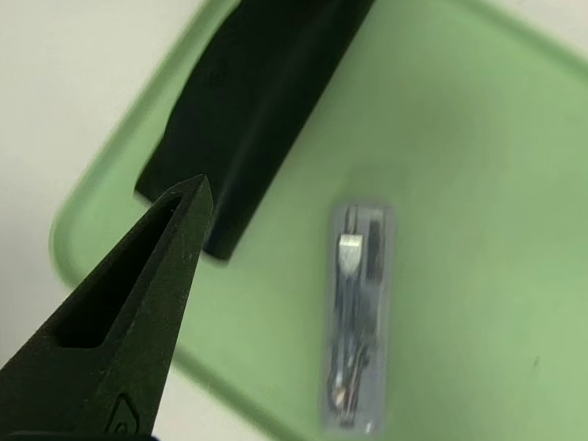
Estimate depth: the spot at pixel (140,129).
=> About 32.4 cm
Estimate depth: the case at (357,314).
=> About 28.1 cm
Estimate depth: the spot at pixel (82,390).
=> About 7.5 cm
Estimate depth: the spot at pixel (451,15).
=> About 29.7 cm
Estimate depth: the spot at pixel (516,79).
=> About 28.5 cm
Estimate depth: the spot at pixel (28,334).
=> About 32.2 cm
